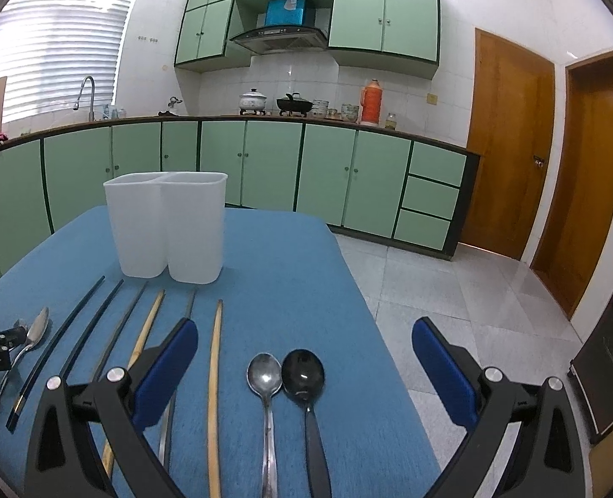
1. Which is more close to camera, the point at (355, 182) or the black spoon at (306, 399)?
the black spoon at (306, 399)
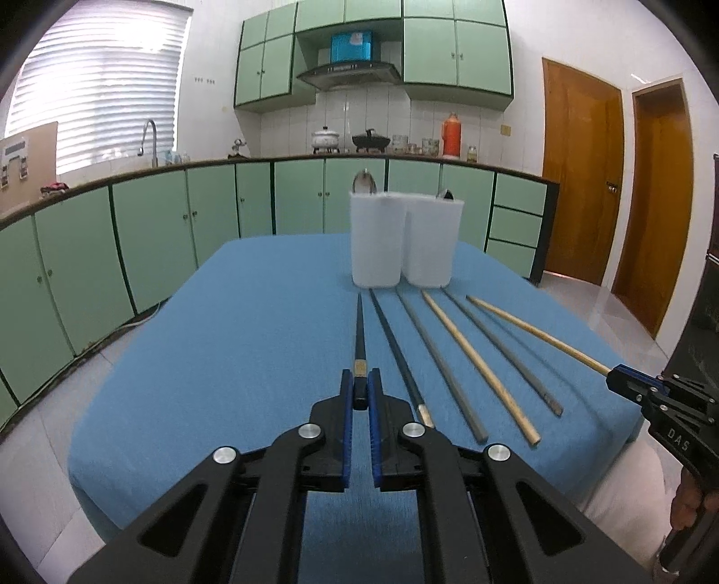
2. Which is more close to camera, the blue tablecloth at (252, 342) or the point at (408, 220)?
the blue tablecloth at (252, 342)
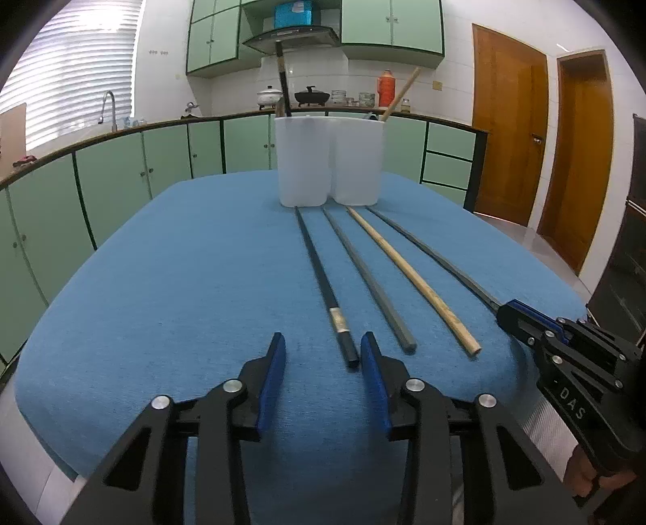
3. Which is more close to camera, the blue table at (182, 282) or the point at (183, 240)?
the blue table at (182, 282)
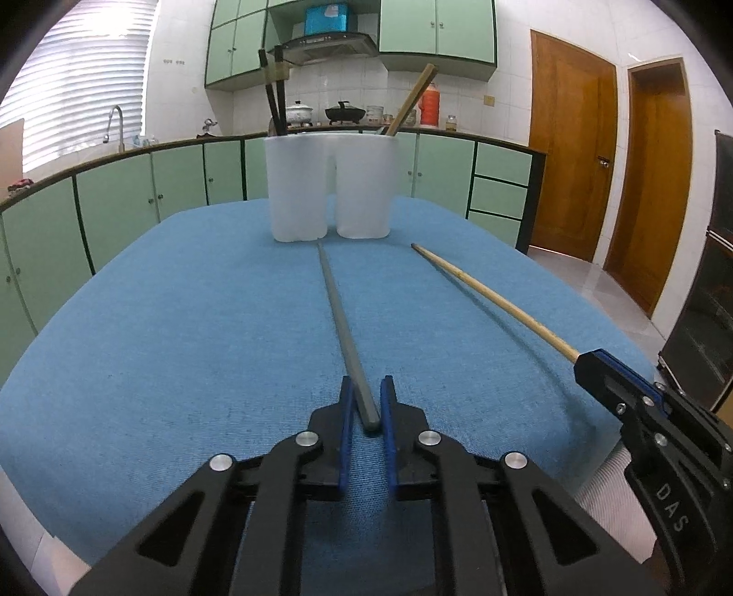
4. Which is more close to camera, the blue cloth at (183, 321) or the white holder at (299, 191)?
the blue cloth
